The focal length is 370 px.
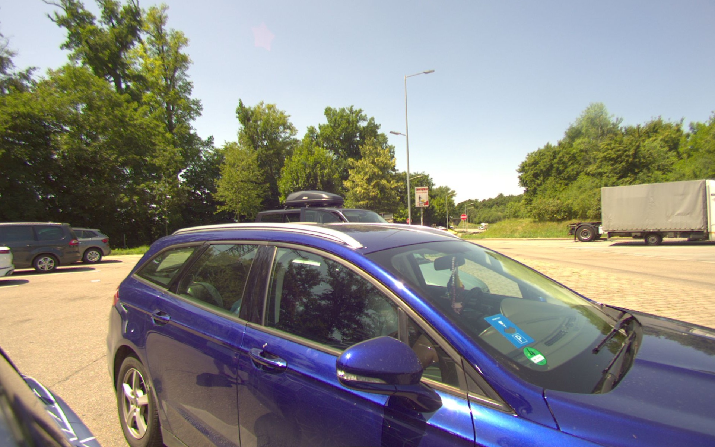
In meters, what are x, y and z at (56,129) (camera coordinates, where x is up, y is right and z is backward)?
(6.45, -21.15, -26.58)

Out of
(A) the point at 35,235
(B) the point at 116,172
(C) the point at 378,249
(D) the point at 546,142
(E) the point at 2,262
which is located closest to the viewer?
(C) the point at 378,249

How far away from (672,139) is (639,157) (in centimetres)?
724

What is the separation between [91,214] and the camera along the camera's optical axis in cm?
2620

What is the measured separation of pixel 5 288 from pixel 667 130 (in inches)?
2047

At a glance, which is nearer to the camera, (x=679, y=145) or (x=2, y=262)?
(x=2, y=262)

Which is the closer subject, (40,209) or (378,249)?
(378,249)

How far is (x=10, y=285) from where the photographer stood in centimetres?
1011

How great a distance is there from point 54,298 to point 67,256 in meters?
6.16

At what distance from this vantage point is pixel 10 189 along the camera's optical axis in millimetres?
21284

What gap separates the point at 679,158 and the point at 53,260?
167ft

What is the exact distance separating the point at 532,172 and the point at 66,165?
47070mm

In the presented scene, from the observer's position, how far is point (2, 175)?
20759mm

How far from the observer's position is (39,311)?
6802 millimetres

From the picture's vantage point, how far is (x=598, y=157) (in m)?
38.6

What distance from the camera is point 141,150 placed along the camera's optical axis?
29.6 meters

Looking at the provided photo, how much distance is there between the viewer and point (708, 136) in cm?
3326

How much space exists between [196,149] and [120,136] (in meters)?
12.0

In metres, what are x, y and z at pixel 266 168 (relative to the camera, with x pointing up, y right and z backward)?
(6.37, -10.48, -45.63)

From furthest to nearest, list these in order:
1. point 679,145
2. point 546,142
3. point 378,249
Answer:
point 546,142 > point 679,145 > point 378,249

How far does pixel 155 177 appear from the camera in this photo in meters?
27.5

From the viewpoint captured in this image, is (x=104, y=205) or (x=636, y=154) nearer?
(x=104, y=205)

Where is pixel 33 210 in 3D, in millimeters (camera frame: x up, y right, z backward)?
(664, -18116, -21160)
